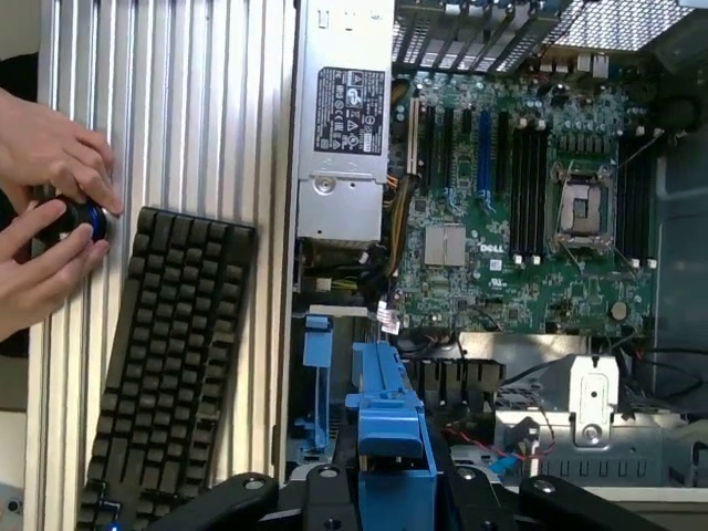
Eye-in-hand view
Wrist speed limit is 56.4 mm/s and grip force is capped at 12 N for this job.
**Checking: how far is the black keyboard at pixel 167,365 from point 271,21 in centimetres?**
39.5cm

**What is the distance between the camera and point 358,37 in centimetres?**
32.8cm

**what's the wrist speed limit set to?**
The wrist speed limit is 56.4 mm/s.

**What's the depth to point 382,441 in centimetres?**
10.7cm

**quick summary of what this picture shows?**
An open Dell computer with its green circuit board exposed, next to a black keyboard on a ridged metal surface, with a person's hands holding a small dark object at the left.

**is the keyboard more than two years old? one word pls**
Unknown

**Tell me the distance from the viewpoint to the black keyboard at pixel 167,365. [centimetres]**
44.7cm

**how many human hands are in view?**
Two hands

